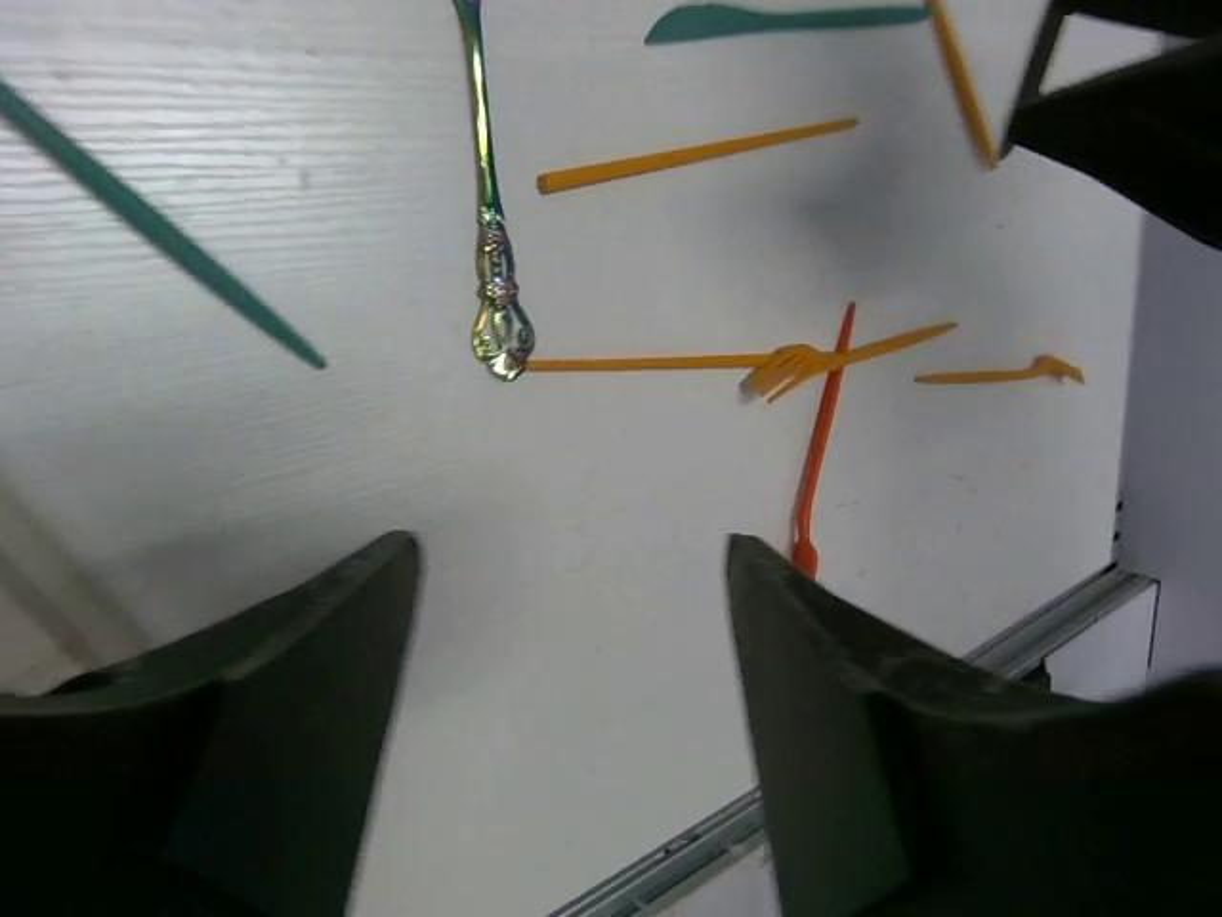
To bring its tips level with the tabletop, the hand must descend 0.15 metres.
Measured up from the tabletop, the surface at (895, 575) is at 0.00 metres.
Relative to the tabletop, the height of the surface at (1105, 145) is 0.15 metres.
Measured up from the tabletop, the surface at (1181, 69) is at 0.17 metres.
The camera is 0.28 metres above the tabletop.
